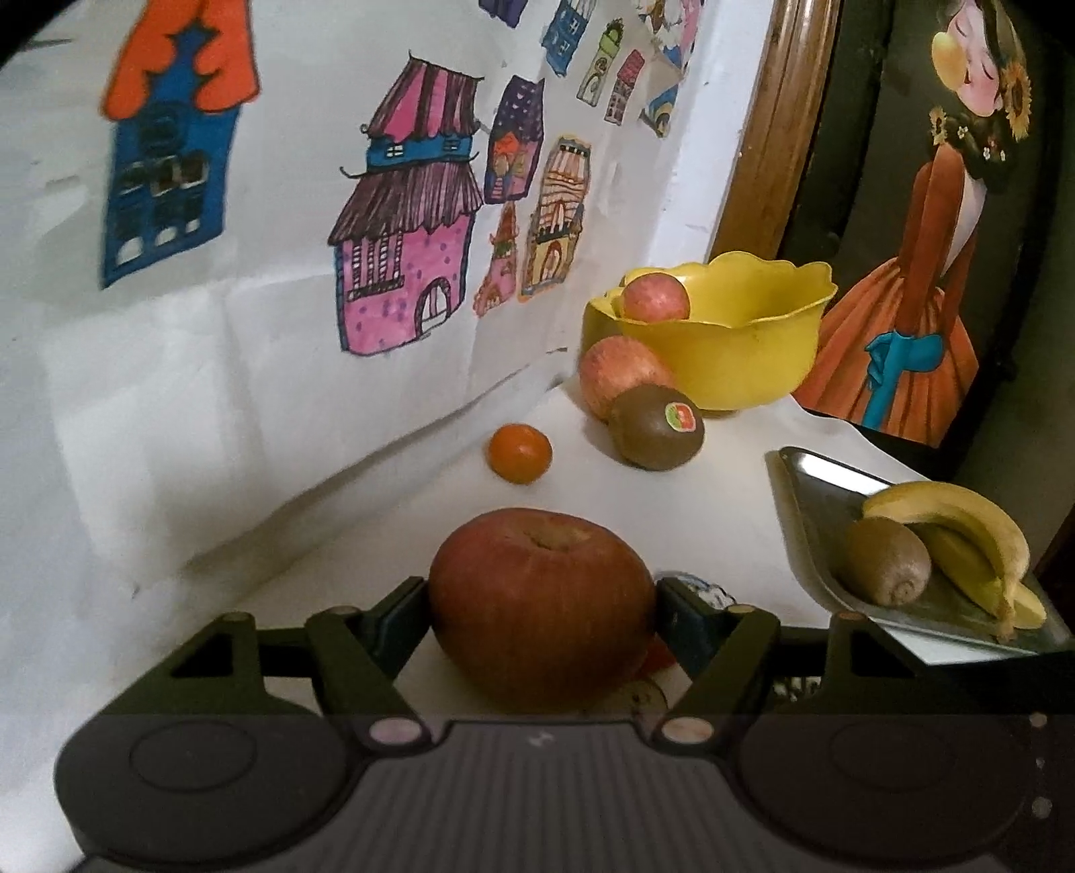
In the image, which direction should the fuzzy oval kiwi at <655, 426> be nudged to increase its distance from the orange dress at <901, 298>, right or left?

Left.

To widen the gap between the fuzzy oval kiwi at <655, 426> and the orange dress at <901, 298> by moving only the fuzzy oval kiwi at <655, 426>, should it be shoved right or left in the image?

Left.

